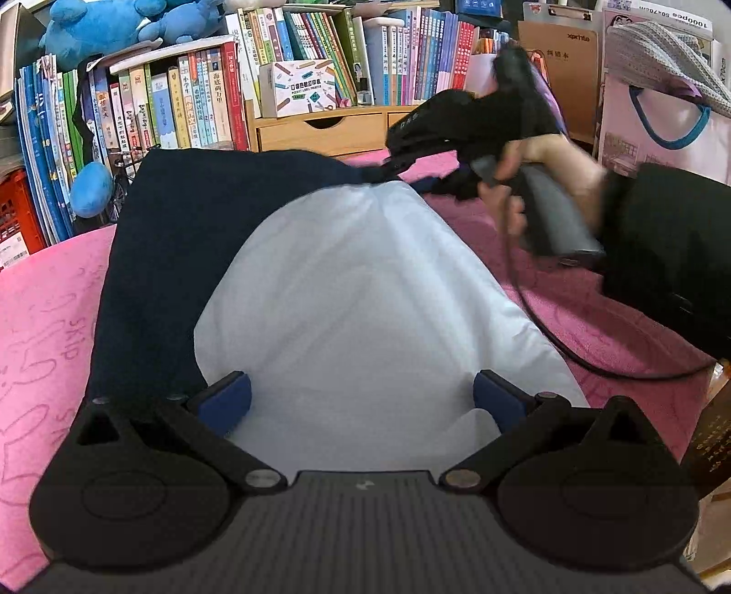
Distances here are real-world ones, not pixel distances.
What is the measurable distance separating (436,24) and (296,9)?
290 millimetres

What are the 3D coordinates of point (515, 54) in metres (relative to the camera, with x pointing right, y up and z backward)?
(0.119, 0.191, -0.199)

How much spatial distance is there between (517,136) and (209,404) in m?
0.245

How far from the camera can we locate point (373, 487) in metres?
0.059

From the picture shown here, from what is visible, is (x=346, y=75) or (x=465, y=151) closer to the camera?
(x=465, y=151)

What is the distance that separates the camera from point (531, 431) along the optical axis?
0.243 ft

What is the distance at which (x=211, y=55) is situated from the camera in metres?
0.380

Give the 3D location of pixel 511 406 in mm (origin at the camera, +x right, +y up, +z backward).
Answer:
(48, -36, -101)

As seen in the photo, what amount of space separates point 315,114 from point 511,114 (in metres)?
0.376

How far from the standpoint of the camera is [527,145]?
0.660 feet

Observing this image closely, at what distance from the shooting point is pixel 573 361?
0.164 meters

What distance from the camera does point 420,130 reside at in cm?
24.3

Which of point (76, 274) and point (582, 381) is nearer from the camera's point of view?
point (582, 381)

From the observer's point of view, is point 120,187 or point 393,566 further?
point 120,187

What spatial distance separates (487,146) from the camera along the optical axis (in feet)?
0.744

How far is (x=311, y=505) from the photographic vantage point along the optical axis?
52 mm

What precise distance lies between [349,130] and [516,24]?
1.602 feet

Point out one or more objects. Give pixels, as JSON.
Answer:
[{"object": "pink cloth", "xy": [41, 330]}, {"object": "matte navy garment", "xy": [182, 256]}, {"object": "smooth pale-blue garment", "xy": [361, 297]}]
